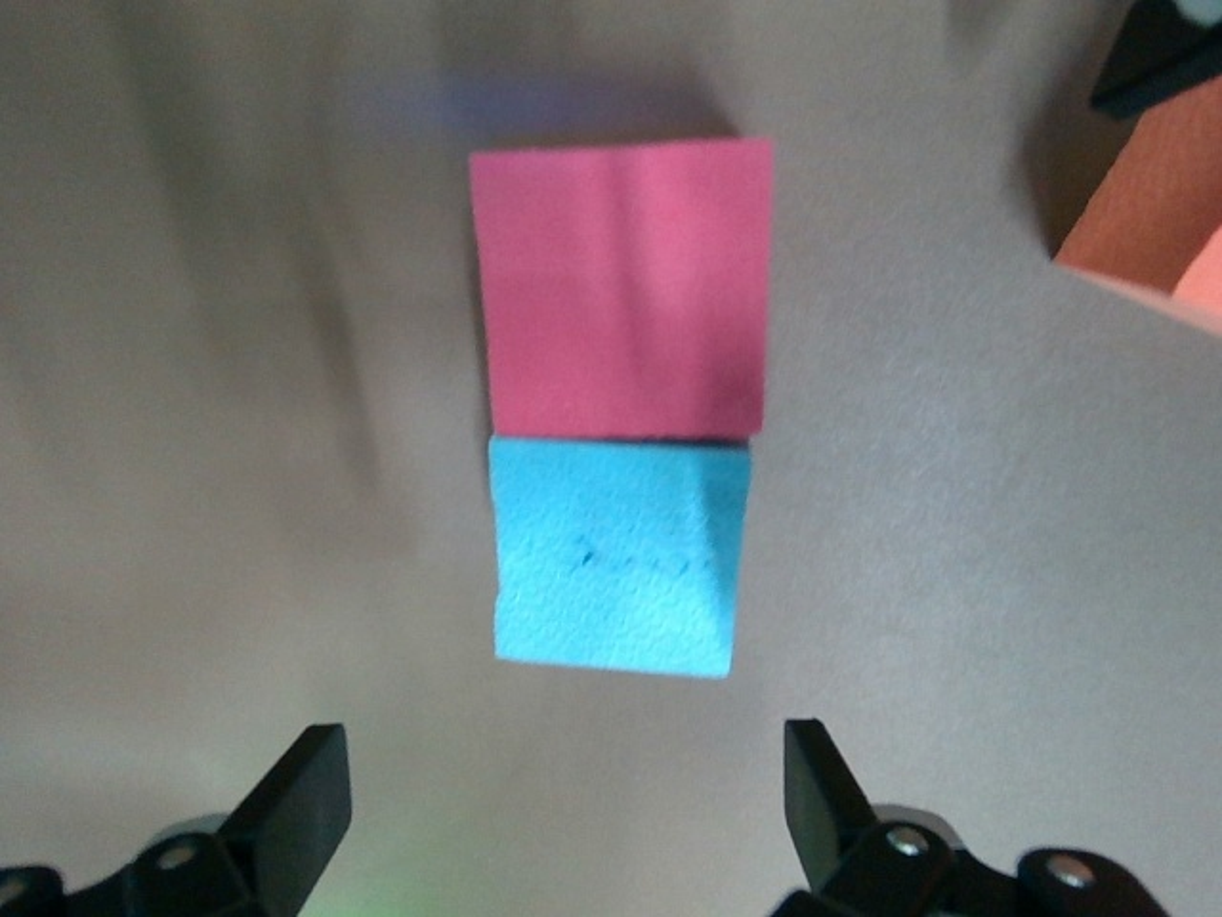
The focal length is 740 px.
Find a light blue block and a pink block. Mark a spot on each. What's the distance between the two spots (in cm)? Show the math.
Light blue block: pixel (617, 533), depth ~ 16.8 cm
Pink block: pixel (621, 253), depth ~ 14.7 cm
Gap across the image ~ 5.8 cm
Depth gap = 16.8 - 14.7 = 2.1 cm
Distance = sqrt(gap across the image**2 + depth gap**2) = sqrt(5.8**2 + 2.1**2) = 6.2 cm
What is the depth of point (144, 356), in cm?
23.7
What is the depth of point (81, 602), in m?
0.276
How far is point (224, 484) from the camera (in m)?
0.250
